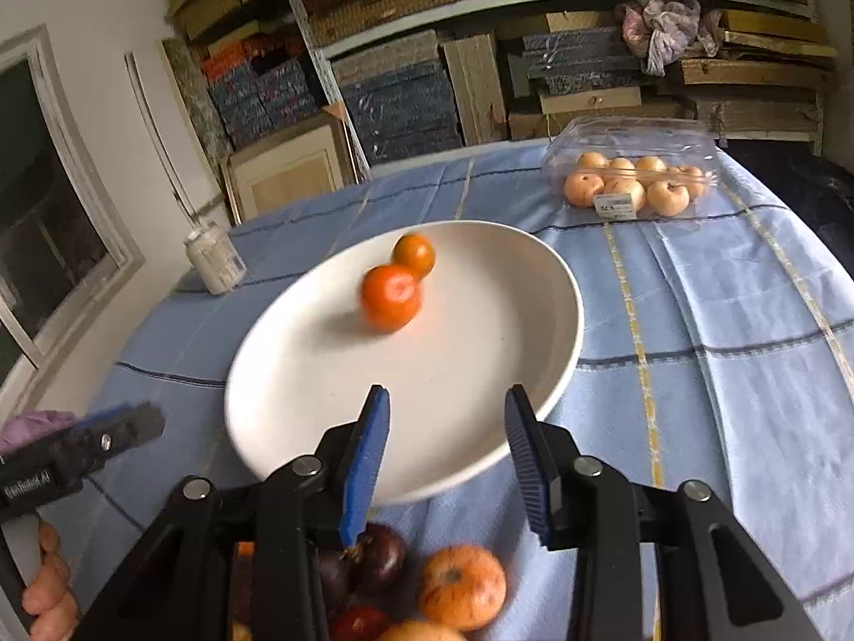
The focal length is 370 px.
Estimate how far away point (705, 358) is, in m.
0.19
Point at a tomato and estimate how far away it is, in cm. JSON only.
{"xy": [389, 289], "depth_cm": 26.6}
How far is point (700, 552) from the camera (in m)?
0.04
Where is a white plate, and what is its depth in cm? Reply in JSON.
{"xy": [500, 319], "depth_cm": 26.2}
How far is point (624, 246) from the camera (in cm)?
29.5
